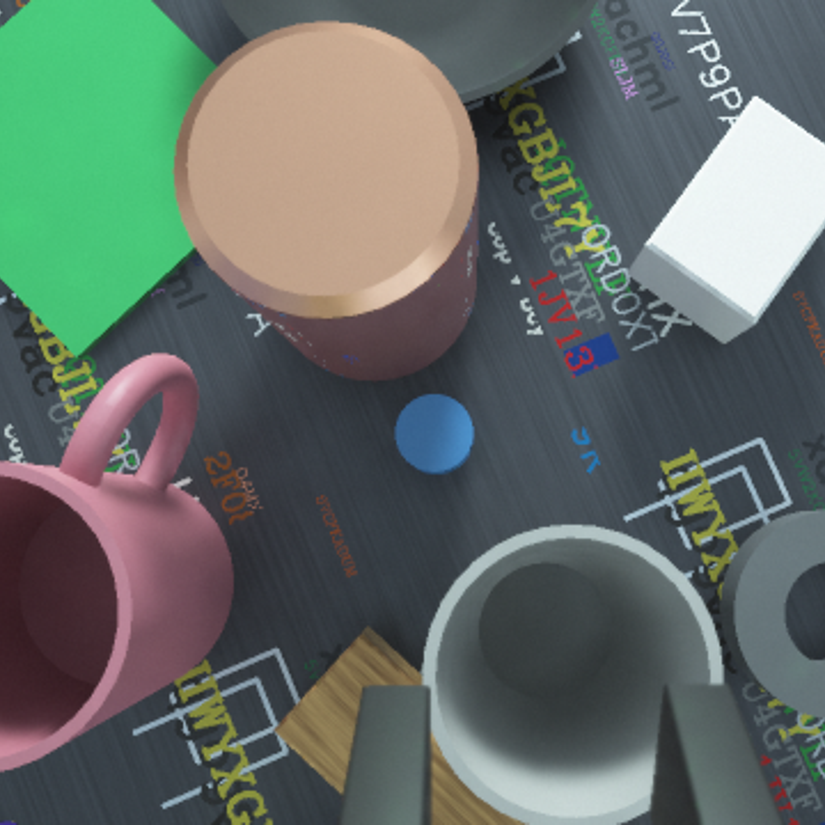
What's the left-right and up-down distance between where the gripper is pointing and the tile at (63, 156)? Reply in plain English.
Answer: In the plane perpendicular to the gripper's axis, the tool must move to align with the tile at (63, 156) by 13.8 centimetres to the left and 0.6 centimetres up.
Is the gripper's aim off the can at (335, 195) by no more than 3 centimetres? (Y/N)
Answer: N
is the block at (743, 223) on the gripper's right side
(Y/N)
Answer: Y
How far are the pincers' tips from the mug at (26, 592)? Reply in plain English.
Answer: From the fingertips, the distance to the mug at (26, 592) comes to 25.9 centimetres.
